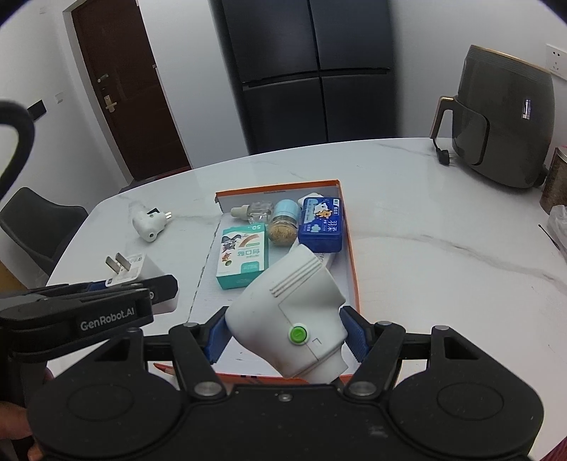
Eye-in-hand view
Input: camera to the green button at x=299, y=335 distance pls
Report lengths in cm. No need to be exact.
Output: 10cm
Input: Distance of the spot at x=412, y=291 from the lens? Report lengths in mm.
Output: 325mm
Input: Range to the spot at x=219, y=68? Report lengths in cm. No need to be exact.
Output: 106cm
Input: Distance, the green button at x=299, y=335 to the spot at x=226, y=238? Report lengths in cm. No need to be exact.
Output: 32cm
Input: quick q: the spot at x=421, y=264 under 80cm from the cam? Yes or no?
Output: yes
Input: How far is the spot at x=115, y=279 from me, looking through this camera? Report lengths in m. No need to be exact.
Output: 0.17m
